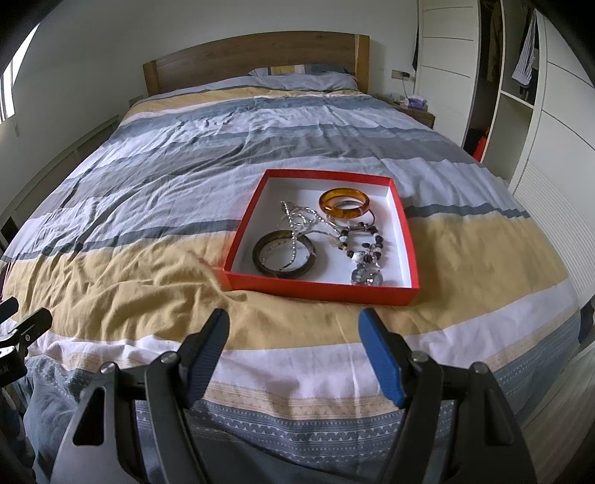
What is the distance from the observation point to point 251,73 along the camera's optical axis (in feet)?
4.368

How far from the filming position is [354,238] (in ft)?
0.976

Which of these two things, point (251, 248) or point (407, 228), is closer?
point (407, 228)

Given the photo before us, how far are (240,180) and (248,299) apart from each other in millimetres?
255

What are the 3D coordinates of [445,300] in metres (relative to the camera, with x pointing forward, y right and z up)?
(0.221, 0.176, -0.058)

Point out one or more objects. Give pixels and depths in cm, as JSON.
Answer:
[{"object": "striped bed", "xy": [149, 179], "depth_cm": 44.5}]

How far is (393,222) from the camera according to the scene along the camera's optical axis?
1.021 feet

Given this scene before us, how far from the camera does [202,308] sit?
232 millimetres

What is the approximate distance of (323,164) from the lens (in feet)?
1.402

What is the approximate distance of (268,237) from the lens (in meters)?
0.299

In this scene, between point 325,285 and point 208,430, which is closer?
point 208,430

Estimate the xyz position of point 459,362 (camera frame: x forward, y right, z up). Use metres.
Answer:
(0.169, 0.169, -0.115)

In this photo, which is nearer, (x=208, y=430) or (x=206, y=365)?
(x=206, y=365)

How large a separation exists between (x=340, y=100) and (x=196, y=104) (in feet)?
2.841

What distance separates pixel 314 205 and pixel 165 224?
242mm

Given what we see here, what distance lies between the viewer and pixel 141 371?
0.209 ft

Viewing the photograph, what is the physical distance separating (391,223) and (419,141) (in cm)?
42.5

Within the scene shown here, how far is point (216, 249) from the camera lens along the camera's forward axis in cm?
28.7
